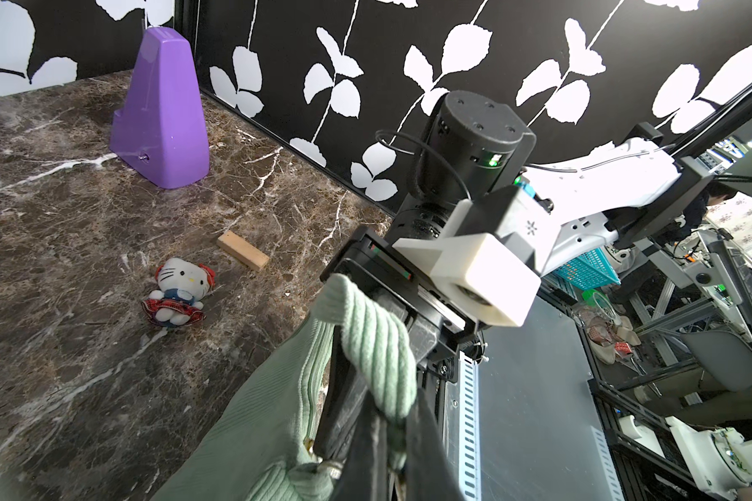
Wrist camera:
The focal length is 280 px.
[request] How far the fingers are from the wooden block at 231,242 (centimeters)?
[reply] 43.4
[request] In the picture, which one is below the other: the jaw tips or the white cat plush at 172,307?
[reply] the jaw tips
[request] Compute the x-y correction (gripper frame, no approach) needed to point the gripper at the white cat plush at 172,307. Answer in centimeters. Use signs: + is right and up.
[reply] [-25.3, -11.9]
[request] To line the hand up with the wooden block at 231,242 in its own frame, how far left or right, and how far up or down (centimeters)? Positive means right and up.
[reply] [-25.7, -11.3]
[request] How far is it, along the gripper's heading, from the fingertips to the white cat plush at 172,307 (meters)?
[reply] 0.192
